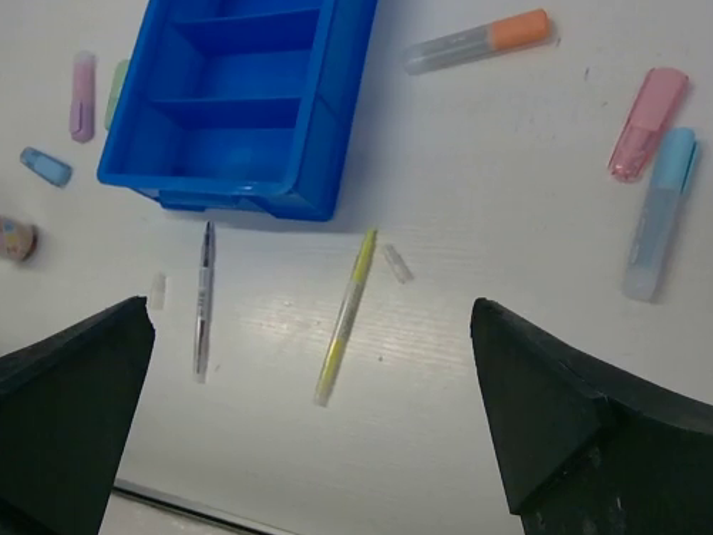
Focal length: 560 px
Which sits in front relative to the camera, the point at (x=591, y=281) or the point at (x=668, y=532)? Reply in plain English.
Between the point at (x=591, y=281) and the point at (x=668, y=532), the one that comes first in depth is the point at (x=668, y=532).

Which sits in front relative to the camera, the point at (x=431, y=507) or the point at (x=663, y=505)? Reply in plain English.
Between the point at (x=431, y=507) and the point at (x=663, y=505), the one that comes first in depth is the point at (x=663, y=505).

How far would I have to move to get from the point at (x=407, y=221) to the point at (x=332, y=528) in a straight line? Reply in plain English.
A straight line from the point at (x=407, y=221) to the point at (x=332, y=528) would be 9.3 in long.

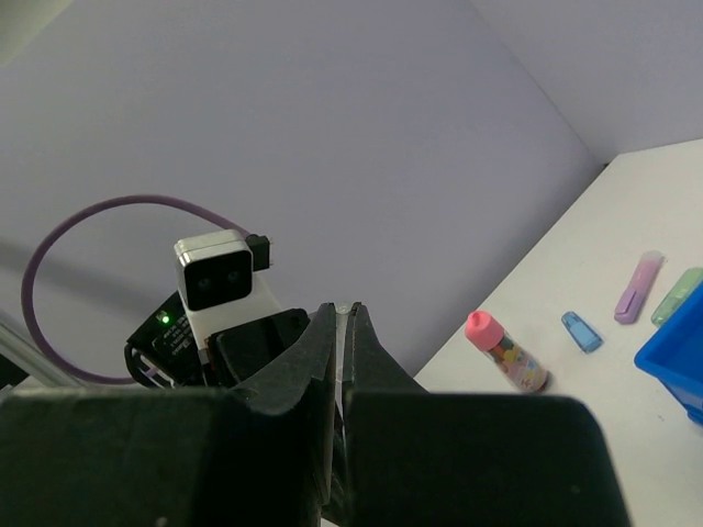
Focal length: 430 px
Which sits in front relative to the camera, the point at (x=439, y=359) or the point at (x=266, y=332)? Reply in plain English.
Between the point at (x=439, y=359) and the point at (x=266, y=332), the one that comes first in depth is the point at (x=266, y=332).

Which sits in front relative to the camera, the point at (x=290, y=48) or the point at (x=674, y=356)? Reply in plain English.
Between the point at (x=290, y=48) and the point at (x=674, y=356), the one that comes first in depth is the point at (x=674, y=356).

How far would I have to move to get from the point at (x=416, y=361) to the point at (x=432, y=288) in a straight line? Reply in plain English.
A straight line from the point at (x=416, y=361) to the point at (x=432, y=288) would be 5.9 in long.

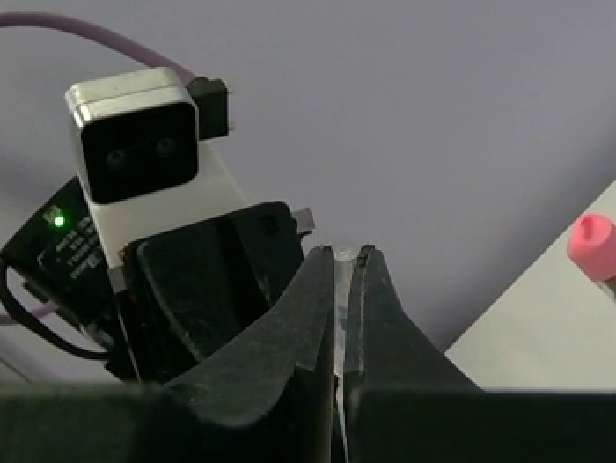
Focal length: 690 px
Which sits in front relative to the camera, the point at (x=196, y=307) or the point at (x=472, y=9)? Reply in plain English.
Between the point at (x=196, y=307) and the point at (x=472, y=9), the one that comes first in depth is the point at (x=196, y=307).

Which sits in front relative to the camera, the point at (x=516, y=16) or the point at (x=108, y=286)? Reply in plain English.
Between the point at (x=516, y=16) and the point at (x=108, y=286), the one that comes first in depth is the point at (x=108, y=286).

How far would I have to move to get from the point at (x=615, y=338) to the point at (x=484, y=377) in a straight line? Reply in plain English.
A straight line from the point at (x=615, y=338) to the point at (x=484, y=377) would be 6.2 in long.

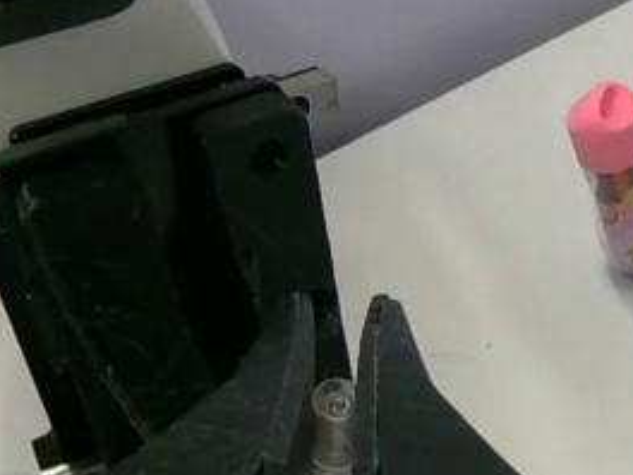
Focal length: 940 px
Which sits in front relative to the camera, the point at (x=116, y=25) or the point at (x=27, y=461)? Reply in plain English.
Between the point at (x=116, y=25) and the point at (x=27, y=461), the one that comes first in depth is the point at (x=116, y=25).

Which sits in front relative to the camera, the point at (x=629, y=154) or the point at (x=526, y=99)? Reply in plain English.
Between the point at (x=629, y=154) and the point at (x=526, y=99), the one that comes first in depth is the point at (x=629, y=154).

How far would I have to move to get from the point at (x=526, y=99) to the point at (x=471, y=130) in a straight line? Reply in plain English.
A straight line from the point at (x=526, y=99) to the point at (x=471, y=130) would be 2.0 in long.

